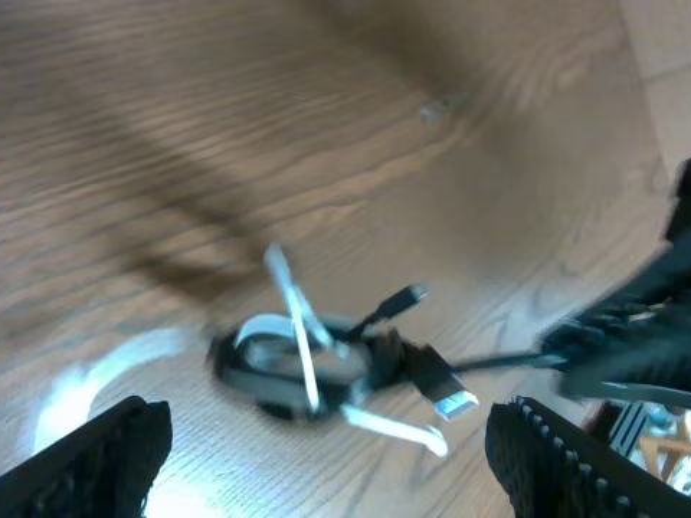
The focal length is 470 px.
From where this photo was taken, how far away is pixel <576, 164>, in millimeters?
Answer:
around 607 mm
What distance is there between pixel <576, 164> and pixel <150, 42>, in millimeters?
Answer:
around 528 mm
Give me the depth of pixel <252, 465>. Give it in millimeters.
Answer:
around 302 mm
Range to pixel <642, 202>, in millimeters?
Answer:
around 733 mm
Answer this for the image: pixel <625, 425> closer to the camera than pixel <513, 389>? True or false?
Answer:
false
